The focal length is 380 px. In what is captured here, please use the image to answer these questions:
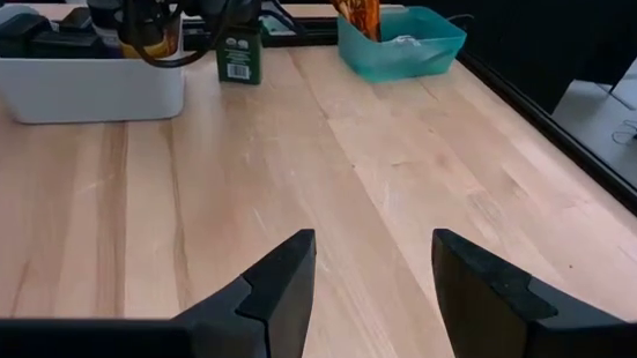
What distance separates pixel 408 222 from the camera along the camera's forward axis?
0.377 metres

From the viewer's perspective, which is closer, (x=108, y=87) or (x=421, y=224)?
(x=421, y=224)

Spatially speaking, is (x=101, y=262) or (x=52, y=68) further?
(x=52, y=68)

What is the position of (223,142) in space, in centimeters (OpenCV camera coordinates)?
(-10.9, -4.2, 43.8)

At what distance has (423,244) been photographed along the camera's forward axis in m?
0.358

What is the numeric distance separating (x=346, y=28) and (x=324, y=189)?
1.007 feet

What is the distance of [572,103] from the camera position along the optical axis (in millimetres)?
2384

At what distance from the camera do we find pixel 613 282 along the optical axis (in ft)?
1.130

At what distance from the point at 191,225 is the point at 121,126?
17.5 centimetres

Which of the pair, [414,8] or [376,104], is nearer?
[376,104]

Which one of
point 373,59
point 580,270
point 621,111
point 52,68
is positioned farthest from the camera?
point 621,111

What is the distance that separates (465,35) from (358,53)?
6.85 inches

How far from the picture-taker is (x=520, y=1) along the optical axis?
136.0cm

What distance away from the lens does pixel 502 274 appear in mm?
73

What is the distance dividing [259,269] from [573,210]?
1.486 ft

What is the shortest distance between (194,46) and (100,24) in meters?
0.193

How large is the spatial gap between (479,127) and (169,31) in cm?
41.0

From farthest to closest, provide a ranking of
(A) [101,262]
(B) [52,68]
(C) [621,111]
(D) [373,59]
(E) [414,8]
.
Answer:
1. (C) [621,111]
2. (E) [414,8]
3. (D) [373,59]
4. (B) [52,68]
5. (A) [101,262]

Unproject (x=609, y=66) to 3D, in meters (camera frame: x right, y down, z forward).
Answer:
(1.969, -0.762, 2.388)

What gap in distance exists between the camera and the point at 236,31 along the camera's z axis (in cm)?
47.0

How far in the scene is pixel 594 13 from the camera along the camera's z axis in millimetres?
1455

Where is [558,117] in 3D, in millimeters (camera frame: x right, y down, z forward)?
(1499, -385, 2229)

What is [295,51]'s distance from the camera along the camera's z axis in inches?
24.52
